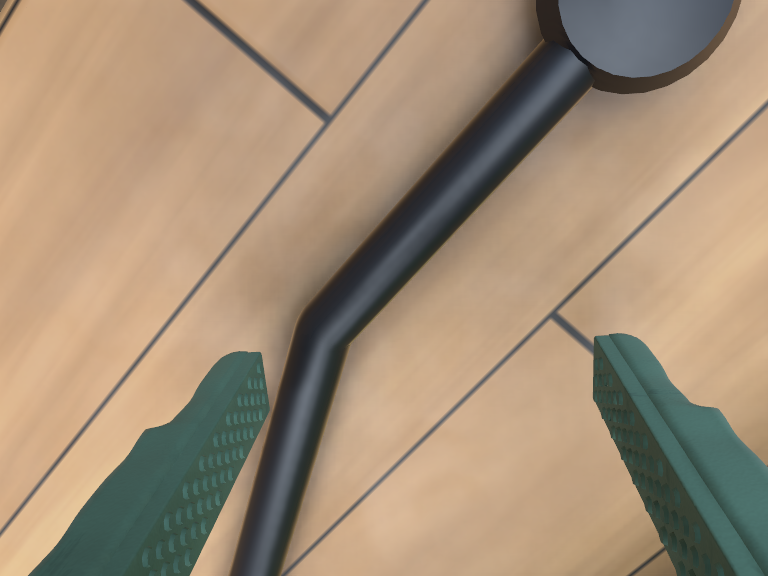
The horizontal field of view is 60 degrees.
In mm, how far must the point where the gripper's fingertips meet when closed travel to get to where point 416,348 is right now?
26

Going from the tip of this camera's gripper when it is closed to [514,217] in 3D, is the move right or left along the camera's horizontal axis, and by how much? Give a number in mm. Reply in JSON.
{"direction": "right", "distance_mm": 24}

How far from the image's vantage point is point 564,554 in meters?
0.210

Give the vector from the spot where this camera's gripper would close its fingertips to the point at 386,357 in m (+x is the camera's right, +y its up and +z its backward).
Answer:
(-0.010, 0.001, -0.027)

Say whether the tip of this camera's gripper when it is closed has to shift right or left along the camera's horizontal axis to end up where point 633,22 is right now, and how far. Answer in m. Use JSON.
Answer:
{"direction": "right", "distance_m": 0.042}

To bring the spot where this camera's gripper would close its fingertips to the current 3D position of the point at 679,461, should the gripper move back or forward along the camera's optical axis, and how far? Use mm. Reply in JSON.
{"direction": "back", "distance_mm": 59}

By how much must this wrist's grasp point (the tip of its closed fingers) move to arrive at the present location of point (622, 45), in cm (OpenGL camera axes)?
(4.0, 7.3, 2.4)

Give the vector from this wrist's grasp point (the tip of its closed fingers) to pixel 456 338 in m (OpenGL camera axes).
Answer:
(0.010, 0.007, -0.023)

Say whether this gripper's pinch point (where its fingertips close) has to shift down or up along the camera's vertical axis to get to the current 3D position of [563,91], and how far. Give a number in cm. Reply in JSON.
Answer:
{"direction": "up", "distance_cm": 6.5}

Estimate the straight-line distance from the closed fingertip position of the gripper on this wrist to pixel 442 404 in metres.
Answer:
0.034

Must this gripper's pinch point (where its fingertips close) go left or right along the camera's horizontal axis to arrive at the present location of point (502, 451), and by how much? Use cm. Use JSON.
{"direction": "right", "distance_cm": 2.5}

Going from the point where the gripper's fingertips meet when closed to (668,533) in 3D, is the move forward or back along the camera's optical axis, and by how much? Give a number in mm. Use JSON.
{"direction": "back", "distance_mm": 56}

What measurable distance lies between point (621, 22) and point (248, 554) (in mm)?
173

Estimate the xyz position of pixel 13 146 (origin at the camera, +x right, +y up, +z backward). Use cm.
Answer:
(-10.1, 3.9, -18.2)

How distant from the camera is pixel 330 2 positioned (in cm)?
16.5

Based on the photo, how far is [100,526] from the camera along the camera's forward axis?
103 mm

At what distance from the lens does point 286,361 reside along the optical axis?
18.2cm

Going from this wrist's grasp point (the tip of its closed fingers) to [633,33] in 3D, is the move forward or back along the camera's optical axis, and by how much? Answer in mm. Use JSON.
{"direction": "back", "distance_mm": 25}
